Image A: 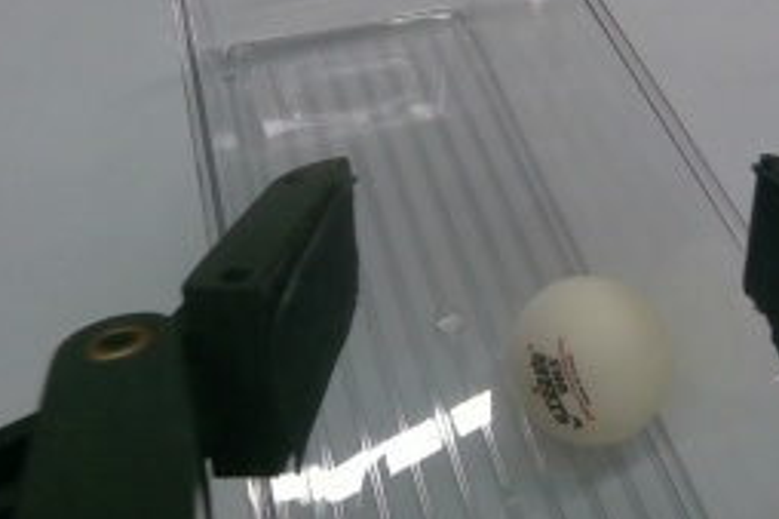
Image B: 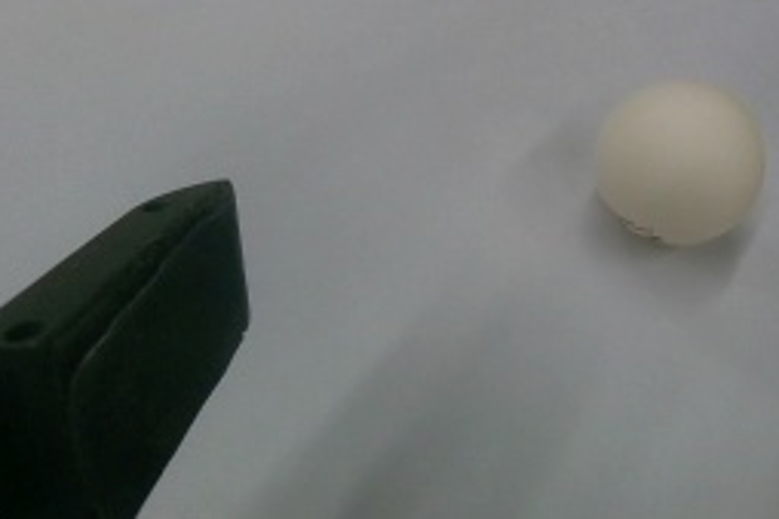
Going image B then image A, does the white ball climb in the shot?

no

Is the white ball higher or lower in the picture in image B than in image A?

higher

